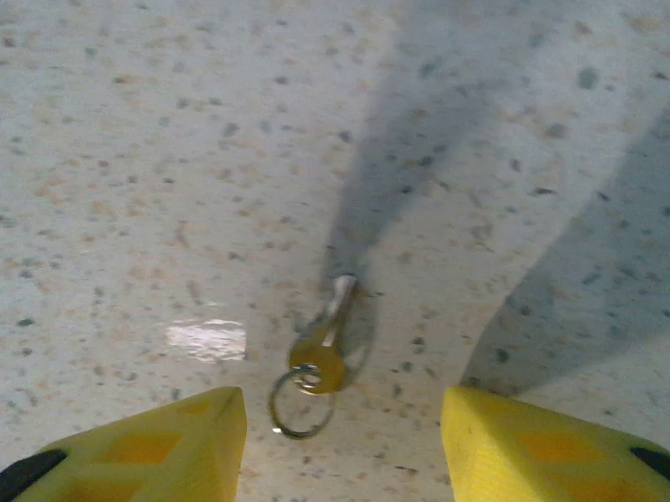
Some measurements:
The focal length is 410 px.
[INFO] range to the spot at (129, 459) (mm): 72
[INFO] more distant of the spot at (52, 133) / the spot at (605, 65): spot at (52, 133)
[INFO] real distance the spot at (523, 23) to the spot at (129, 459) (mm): 107
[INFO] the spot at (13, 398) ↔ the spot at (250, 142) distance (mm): 108
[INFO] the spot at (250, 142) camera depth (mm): 91
